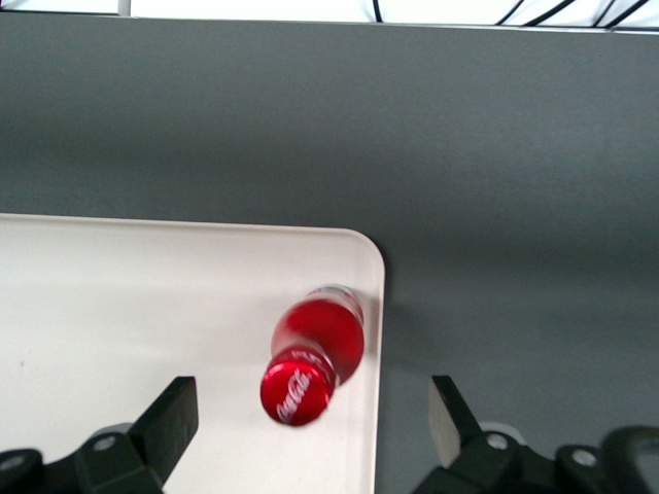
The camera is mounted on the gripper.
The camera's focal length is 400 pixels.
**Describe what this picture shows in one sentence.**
A small red Coca-Cola bottle sits on a pale tray against a dark grey surface, with black gripper parts visible at the bottom of the view.

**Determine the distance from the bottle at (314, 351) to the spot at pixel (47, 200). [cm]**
about 31.4 cm

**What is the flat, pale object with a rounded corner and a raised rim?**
It is a tray.

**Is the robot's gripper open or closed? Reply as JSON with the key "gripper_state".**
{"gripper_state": "open"}

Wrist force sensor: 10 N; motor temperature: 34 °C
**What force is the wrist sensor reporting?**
The wrist sensor is reporting a force of 10 N.

